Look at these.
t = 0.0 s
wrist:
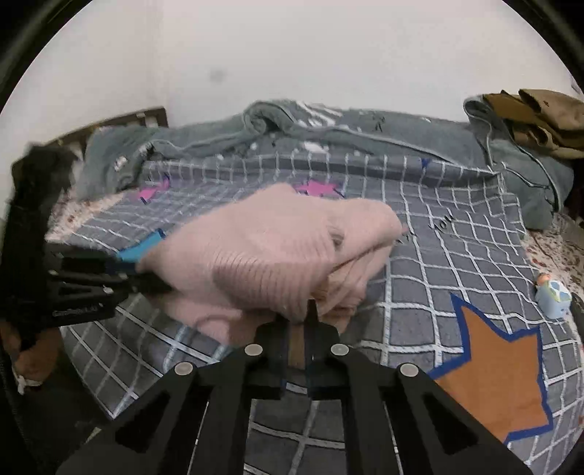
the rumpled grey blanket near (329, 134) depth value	49.3 centimeters.
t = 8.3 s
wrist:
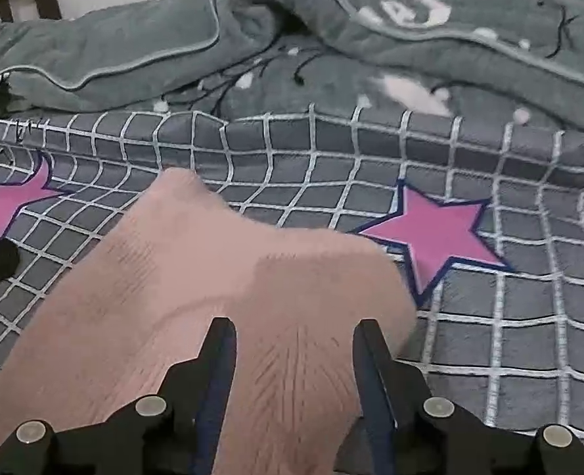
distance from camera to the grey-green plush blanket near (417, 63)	33.3 centimeters.
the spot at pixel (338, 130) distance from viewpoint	34.5 centimeters.
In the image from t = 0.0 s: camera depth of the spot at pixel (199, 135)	61.3 centimeters.
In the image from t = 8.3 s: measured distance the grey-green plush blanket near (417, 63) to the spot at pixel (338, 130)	9.8 centimeters.
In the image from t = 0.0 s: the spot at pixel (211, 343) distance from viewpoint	16.4 centimeters.
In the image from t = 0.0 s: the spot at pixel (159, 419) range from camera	4.7 centimeters.
